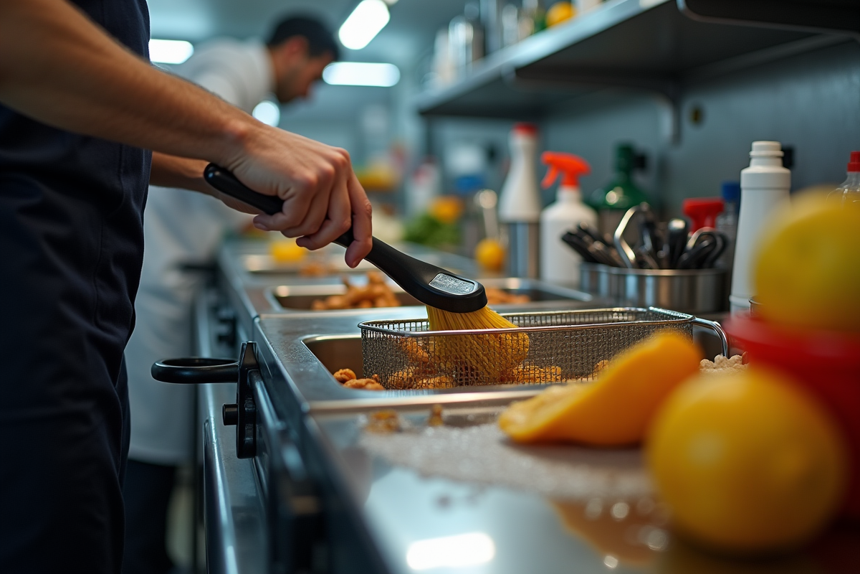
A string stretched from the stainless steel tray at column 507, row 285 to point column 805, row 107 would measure 42.2 cm.
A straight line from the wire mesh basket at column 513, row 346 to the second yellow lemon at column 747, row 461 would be 33.9 cm long.
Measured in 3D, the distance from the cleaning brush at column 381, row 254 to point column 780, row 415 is 45.7 cm.
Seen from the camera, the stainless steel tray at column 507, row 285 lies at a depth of 145.1 cm.
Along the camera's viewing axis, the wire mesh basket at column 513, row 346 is 84.6 cm out.
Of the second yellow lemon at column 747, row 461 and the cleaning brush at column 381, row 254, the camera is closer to the second yellow lemon.
